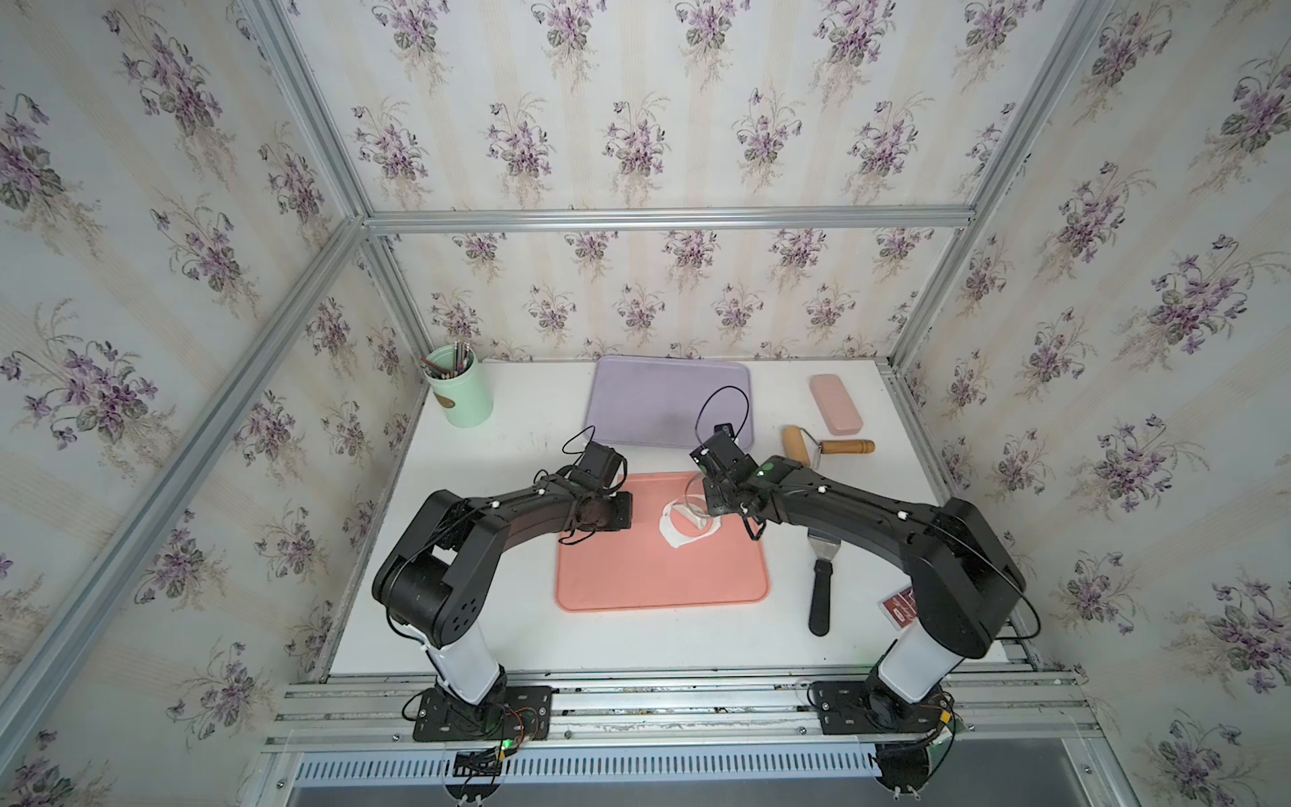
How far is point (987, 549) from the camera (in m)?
0.478
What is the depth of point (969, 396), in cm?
103.8
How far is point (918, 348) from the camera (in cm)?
121.1
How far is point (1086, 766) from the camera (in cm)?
70.6
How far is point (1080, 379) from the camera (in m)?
0.786
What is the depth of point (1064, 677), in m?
0.794
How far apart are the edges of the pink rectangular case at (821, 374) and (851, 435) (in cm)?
17.3
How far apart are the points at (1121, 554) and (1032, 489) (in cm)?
17.2
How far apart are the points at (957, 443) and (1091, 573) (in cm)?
35.7
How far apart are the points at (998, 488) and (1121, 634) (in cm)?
29.6
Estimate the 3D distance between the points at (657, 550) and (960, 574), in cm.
54.2
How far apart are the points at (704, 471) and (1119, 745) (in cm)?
72.0
